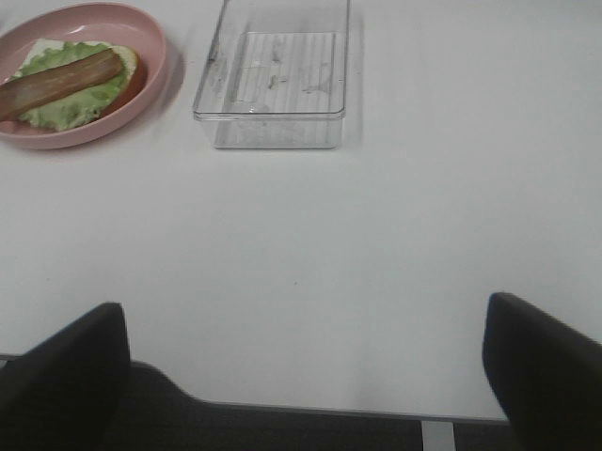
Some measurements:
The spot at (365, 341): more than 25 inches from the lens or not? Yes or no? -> No.
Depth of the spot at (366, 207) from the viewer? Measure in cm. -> 39.2 centimetres.
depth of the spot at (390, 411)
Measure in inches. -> 12.0 inches.
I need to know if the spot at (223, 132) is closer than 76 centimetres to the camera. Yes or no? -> Yes.
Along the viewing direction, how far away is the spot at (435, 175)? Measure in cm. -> 40.4 centimetres.
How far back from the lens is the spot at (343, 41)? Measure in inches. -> 20.2 inches.
